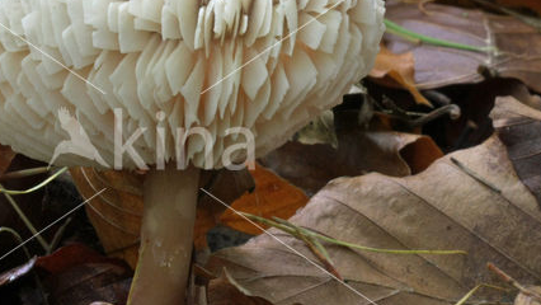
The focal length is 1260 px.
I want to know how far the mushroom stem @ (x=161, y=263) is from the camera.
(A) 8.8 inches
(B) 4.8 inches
A
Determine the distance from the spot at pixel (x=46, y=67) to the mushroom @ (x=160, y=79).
0.7 inches
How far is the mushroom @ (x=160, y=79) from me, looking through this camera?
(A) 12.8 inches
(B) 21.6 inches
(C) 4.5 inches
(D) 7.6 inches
D
